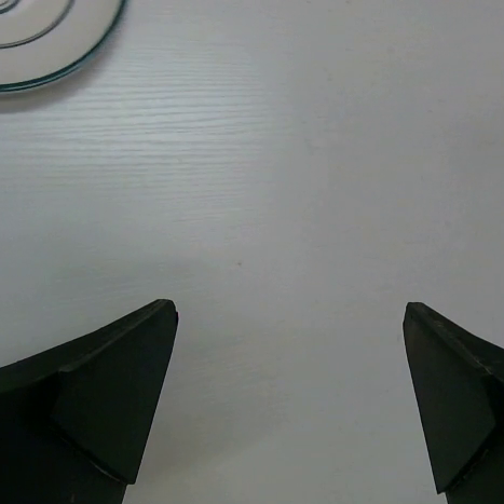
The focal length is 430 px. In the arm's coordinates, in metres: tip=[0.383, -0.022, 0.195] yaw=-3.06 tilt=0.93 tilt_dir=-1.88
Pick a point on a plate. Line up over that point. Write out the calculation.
Plate: at (24, 43)
Where the gripper would land: (187, 275)
Gap right in the picture ≈ -0.098 m
Gap up in the picture ≈ 0.146 m
Picture right, in the arm's axes = (cos(yaw), sin(yaw)) = (cos(-3.06), sin(-3.06)) = (-0.997, -0.082)
Picture up, in the arm's axes = (-sin(yaw), cos(yaw)) = (0.082, -0.997)
Move = gap right * picture right + gap up * picture up = -0.098 * (-0.997, -0.082) + 0.146 * (0.082, -0.997) = (0.110, -0.138) m
Target = tip + move = (0.383, -0.022) + (0.110, -0.138) = (0.493, -0.160) m
Distance to move = sqrt(0.110^2 + (-0.138)^2) = 0.176 m
Lined up already (within 0.02 m)? 0.176 >= 0.02, so no
